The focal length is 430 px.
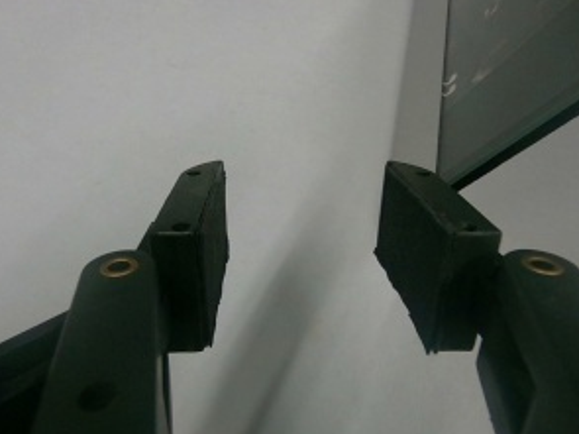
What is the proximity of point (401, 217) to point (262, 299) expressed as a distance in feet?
0.192

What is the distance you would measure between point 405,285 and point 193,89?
4.89 inches

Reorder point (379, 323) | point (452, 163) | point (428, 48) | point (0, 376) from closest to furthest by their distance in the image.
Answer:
point (0, 376) < point (452, 163) < point (379, 323) < point (428, 48)

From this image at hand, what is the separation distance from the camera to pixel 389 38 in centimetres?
21.2

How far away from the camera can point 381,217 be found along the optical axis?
10.8 cm

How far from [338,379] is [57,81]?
0.156 m

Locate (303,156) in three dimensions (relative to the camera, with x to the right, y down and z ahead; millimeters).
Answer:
(5, -24, 168)

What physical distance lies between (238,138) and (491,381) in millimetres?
124

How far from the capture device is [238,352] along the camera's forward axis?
127 millimetres

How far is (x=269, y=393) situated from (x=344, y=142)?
0.100 m

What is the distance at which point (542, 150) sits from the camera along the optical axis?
7.40 inches

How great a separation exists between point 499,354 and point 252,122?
0.418 ft

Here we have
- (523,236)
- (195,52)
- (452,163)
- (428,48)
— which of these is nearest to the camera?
(452,163)

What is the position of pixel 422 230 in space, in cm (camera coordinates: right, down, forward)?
(2.7, 0.3, 8.7)

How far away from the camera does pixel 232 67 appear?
18.6 centimetres

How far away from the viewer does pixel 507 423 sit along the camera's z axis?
0.067 metres

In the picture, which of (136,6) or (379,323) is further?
(136,6)

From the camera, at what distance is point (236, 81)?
18.2 cm

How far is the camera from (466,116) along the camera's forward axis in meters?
0.129

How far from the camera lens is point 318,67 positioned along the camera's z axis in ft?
0.636

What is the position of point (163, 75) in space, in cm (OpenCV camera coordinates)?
(-5.3, -6.0, 17.8)

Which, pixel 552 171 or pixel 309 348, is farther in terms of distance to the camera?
pixel 552 171

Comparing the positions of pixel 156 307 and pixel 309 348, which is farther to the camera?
pixel 309 348
